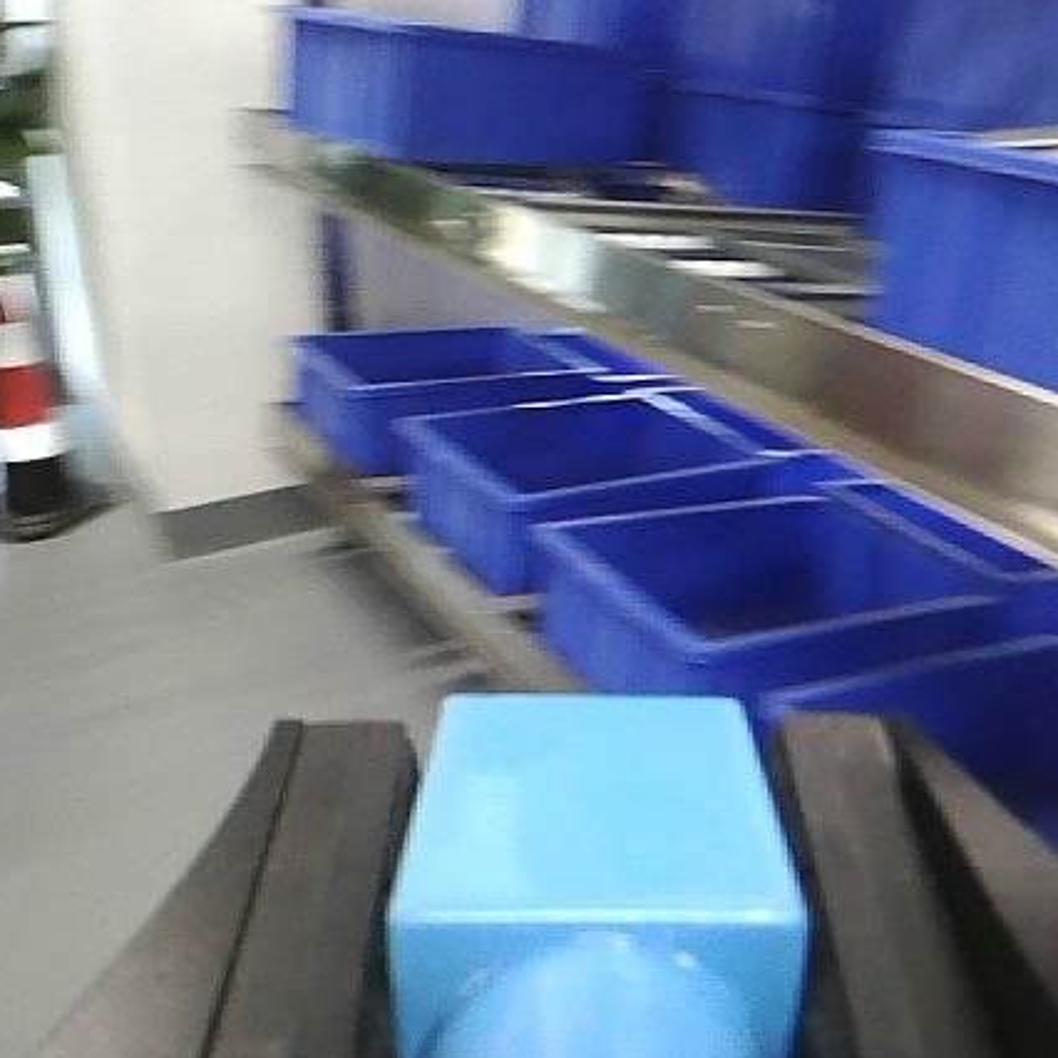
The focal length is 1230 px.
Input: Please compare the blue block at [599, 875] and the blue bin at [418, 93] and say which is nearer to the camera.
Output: The blue block, I think.
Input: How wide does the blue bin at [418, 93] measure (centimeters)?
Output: Just about 17.1 centimeters.
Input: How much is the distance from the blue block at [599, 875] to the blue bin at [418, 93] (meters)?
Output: My estimate is 1.659 meters.
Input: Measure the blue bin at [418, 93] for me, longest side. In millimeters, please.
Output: My estimate is 528 millimeters.
